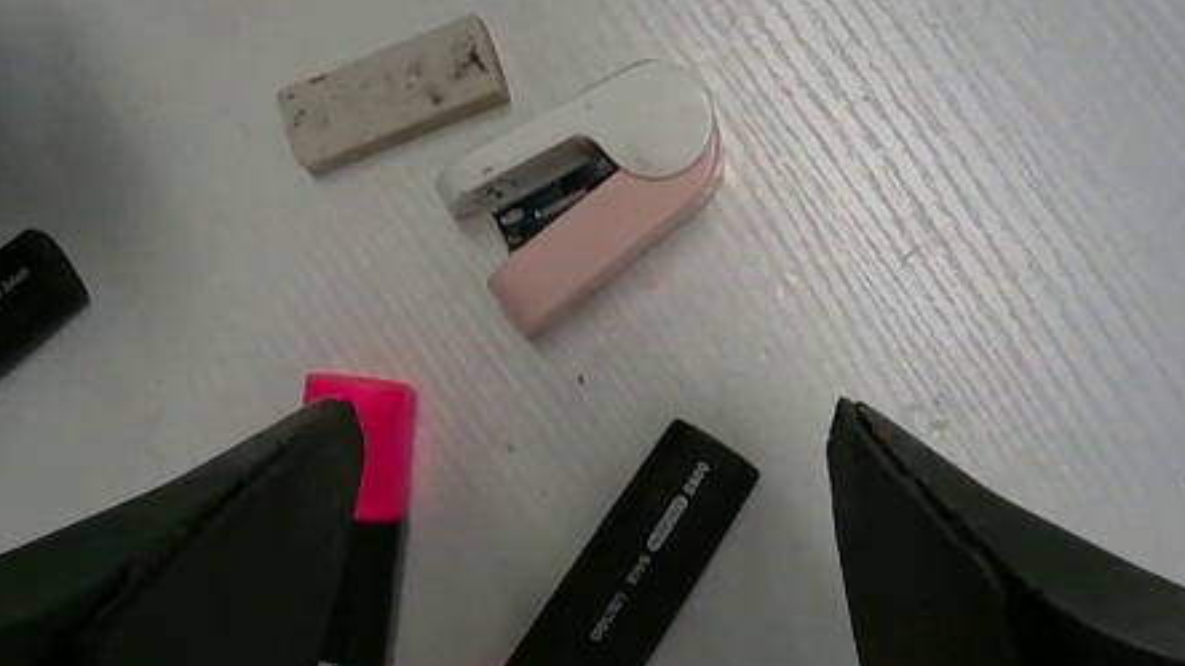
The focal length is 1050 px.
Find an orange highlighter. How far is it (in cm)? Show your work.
Location: (597, 656)
Opposite edges: (546, 603), (645, 665)
Size in pixels = √((645 - 546)² + (665 - 603)²) = 117 px
Real size ≈ 2.7 cm
Distance = focal length · real size / size in pixels = 1050 · 2.7 / 117 = 24.2 cm
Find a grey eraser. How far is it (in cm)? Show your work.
Location: (391, 92)
Opposite edges: (287, 136), (496, 55)
Size in pixels = √((496 - 287)² + (136 - 55)²) = 224 px
Real size ≈ 5.6 cm
Distance = focal length · real size / size in pixels = 1050 · 5.6 / 224 = 26.2 cm
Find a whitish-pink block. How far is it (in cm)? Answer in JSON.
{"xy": [603, 196], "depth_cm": 23.2}
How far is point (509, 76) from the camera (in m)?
0.261
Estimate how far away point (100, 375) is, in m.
0.272
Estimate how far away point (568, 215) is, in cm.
23.4
